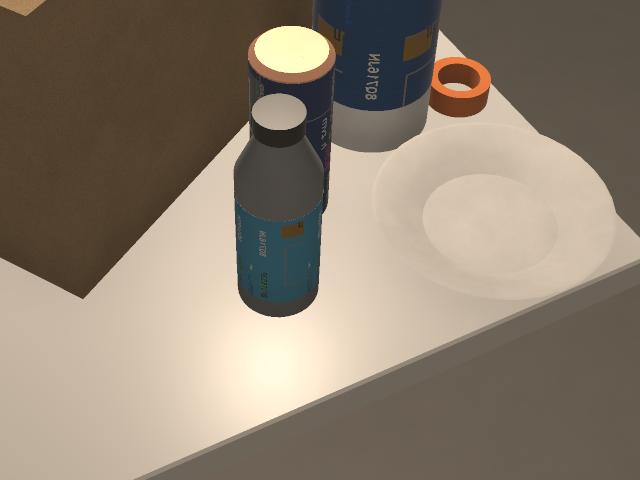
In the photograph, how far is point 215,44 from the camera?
2.392 ft

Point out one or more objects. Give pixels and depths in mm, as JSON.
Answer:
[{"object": "bottle", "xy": [278, 210], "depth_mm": 629}]

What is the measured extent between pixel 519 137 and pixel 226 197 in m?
0.213

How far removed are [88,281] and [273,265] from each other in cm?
12.5

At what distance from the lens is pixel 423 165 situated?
780mm

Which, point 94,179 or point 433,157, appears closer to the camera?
point 94,179

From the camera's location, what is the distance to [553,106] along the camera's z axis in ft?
5.859

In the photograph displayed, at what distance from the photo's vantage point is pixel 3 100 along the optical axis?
0.602m

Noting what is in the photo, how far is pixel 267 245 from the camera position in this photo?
0.652 metres

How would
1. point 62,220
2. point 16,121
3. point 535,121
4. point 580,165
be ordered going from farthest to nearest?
point 535,121 > point 580,165 > point 62,220 > point 16,121

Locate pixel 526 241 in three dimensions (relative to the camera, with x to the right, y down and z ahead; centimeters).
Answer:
(13.8, 0.1, 74.6)

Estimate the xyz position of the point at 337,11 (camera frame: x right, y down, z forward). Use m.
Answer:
(0.011, -0.149, 0.725)

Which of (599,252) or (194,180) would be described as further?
(194,180)

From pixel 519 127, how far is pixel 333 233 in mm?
178

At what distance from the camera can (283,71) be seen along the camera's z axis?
654mm

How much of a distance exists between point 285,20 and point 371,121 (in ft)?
0.335

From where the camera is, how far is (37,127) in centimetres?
60.3

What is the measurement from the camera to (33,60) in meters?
0.564
